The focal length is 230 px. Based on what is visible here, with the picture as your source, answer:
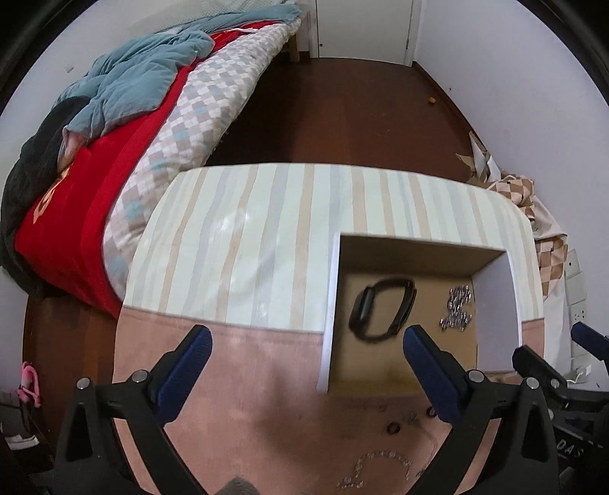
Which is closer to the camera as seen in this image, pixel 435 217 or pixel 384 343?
pixel 384 343

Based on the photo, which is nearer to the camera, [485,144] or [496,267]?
[496,267]

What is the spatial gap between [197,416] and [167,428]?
0.05 metres

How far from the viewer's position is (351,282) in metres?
0.24

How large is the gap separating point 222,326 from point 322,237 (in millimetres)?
148

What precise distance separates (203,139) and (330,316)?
0.42 metres

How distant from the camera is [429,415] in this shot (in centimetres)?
17.6

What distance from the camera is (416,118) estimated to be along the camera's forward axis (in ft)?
3.52

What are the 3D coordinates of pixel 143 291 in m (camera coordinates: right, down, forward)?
(-0.209, 0.042, 0.246)

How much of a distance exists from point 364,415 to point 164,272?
0.914 ft

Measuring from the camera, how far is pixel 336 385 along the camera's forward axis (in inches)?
7.85

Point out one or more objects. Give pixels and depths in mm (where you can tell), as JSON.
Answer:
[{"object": "sparkly chain", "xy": [392, 454]}, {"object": "open cardboard box", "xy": [493, 297], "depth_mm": 183}, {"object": "table", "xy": [244, 244], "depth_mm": 265}, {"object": "black watch band", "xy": [381, 312]}]

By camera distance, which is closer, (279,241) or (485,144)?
(279,241)

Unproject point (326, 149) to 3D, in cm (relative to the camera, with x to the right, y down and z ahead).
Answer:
(8.8, -48.6, 96.1)

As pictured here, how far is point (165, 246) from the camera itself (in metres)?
0.27

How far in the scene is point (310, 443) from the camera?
0.18 meters

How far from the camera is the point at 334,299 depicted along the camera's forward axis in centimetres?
16.2

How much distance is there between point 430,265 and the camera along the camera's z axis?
21.4cm
